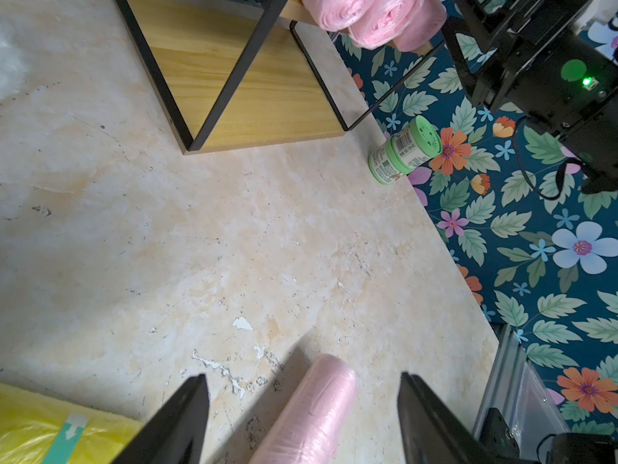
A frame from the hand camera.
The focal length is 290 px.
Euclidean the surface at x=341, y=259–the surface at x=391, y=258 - 0.114 m
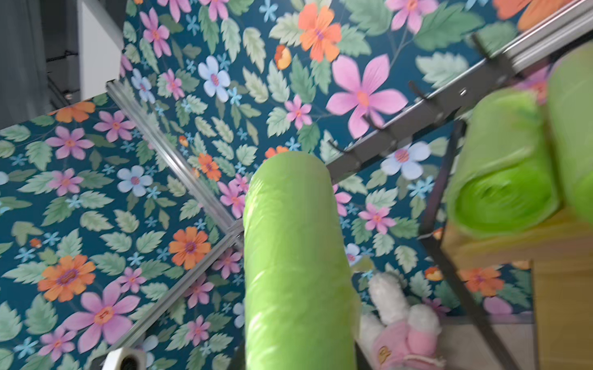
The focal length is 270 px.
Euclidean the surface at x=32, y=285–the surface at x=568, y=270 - 0.953 m
